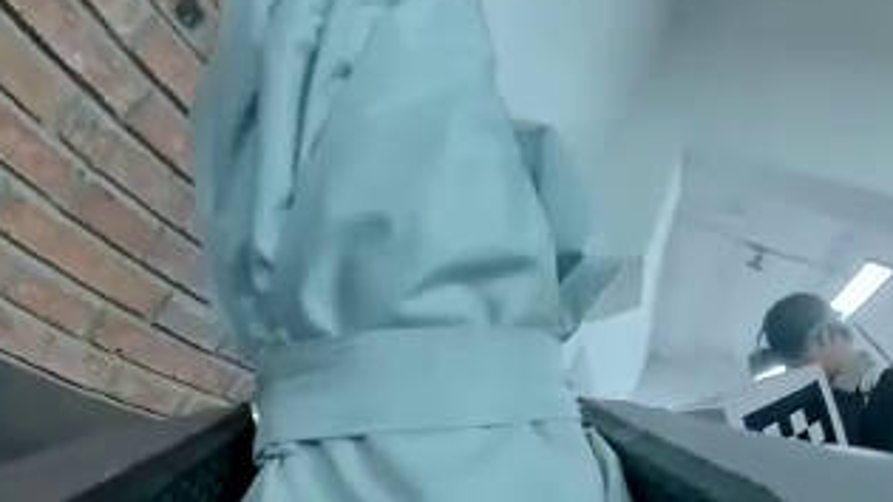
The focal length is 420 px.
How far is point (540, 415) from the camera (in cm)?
9.0
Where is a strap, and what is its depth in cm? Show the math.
Position in the image: (432, 378)
Edge pixels: (405, 330), (417, 432)
Size in the image = sqrt((417 - 405)**2 + (432 - 330)**2) = 103 px
True size ~ 2.4 cm
Distance from the camera = focal length * true size / size in the image = 420 * 2.4 / 103 = 9.8 cm
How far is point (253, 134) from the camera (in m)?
0.10
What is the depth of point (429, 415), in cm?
9.0
